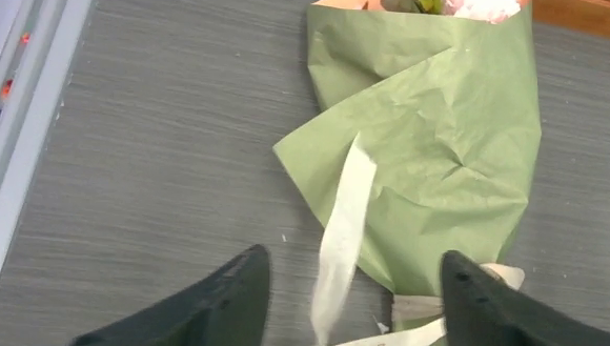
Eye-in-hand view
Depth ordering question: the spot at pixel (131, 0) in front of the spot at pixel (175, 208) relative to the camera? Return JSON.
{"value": false}
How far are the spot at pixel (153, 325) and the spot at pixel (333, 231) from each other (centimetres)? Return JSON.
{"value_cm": 21.3}
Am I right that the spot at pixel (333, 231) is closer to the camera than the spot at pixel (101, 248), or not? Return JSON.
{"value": true}
